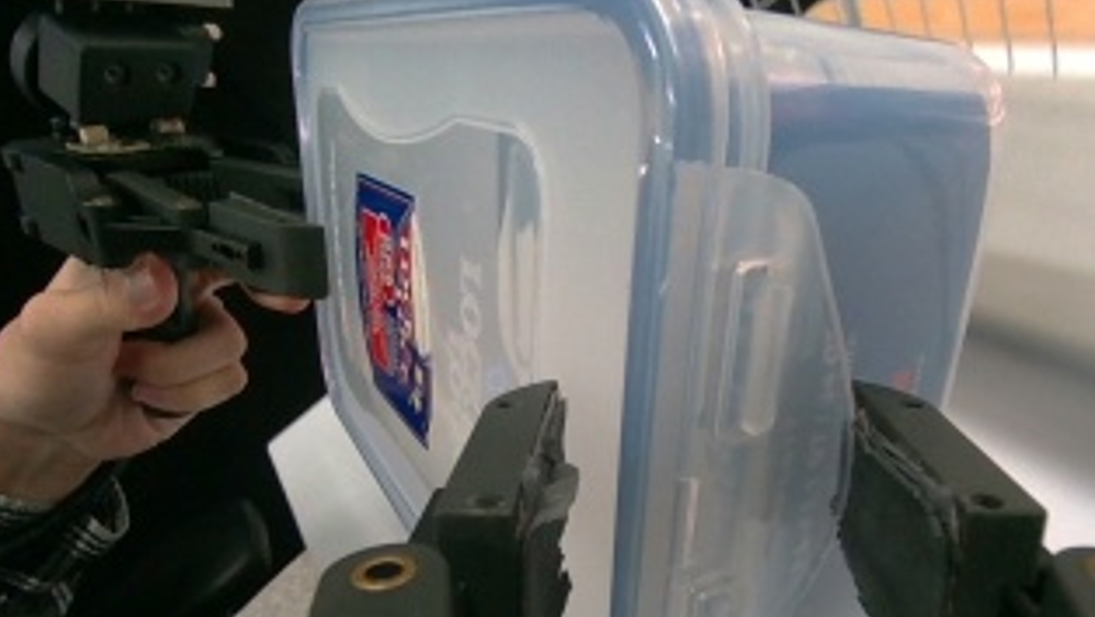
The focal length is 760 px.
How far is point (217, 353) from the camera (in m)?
0.304
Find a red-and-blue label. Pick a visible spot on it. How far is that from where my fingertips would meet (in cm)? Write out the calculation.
Where the fingertips would meet: pixel (696, 444), depth ~ 11.2 cm
Red-and-blue label: pixel (388, 259), depth ~ 20.3 cm
Ahead = object depth - fingertip depth = 20.3 - 11.2 = 9.1 cm
Right of the fingertips ~ -7.5 cm
Down from the fingertips ~ -4.4 cm
Straight-line distance = sqrt(ahead**2 + right**2 + down**2) = sqrt(9.1**2 + (-7.5)**2 + (-4.4)**2) = 12.6 cm
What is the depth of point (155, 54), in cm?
26.6
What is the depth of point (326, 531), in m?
0.451
